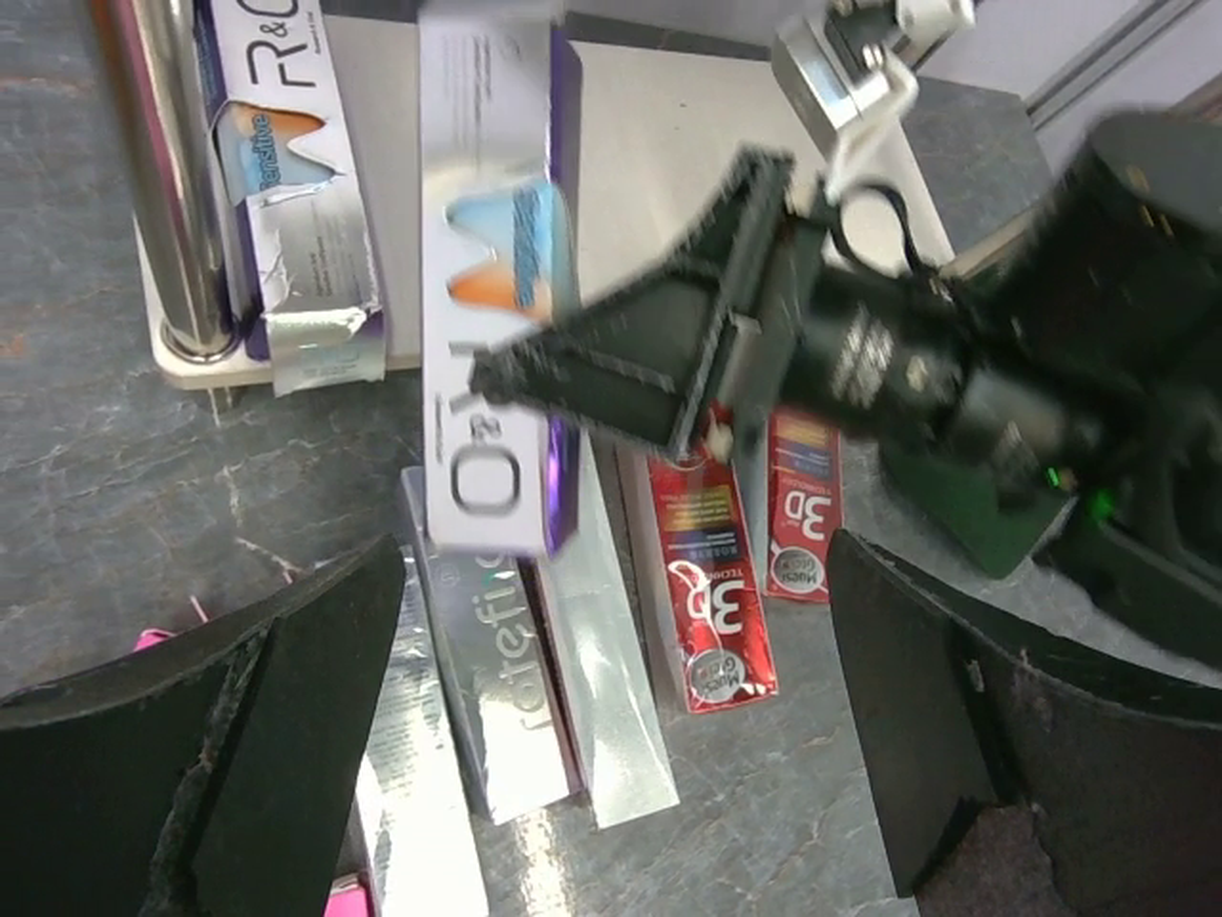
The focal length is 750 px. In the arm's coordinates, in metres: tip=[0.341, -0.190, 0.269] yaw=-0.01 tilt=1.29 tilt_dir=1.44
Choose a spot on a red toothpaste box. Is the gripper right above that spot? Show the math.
Red toothpaste box: at (804, 447)
Where the gripper would land: (431, 671)
Error right in the picture ≈ 0.211 m
Error up in the picture ≈ 0.141 m
Picture right, in the arm's axes = (cos(yaw), sin(yaw)) = (cos(-0.01), sin(-0.01)) = (1.000, -0.010)
Picture up, in the arm's axes = (-sin(yaw), cos(yaw)) = (0.010, 1.000)
Move = error right × picture right + error up × picture up = 0.211 × (1.000, -0.010) + 0.141 × (0.010, 1.000) = (0.212, 0.139) m
Goal = tip + move = (0.341, -0.190) + (0.212, 0.139) = (0.553, -0.051) m
Distance to move = √(0.212² + 0.139²) = 0.254 m
Lined up (within 0.02 m)? 0.254 ≥ 0.02, so no
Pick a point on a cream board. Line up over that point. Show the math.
Cream board: at (669, 115)
Where the gripper would land: (431, 671)
Error right in the picture ≈ 0.109 m
Error up in the picture ≈ 0.339 m
Picture right, in the arm's axes = (cos(yaw), sin(yaw)) = (cos(-0.01), sin(-0.01)) = (1.000, -0.010)
Picture up, in the arm's axes = (-sin(yaw), cos(yaw)) = (0.010, 1.000)
Move = error right × picture right + error up × picture up = 0.109 × (1.000, -0.010) + 0.339 × (0.010, 1.000) = (0.112, 0.338) m
Goal = tip + move = (0.341, -0.190) + (0.112, 0.338) = (0.453, 0.148) m
Distance to move = √(0.112² + 0.338²) = 0.356 m
Lined up already (within 0.02 m)? 0.356 ≥ 0.02, so no
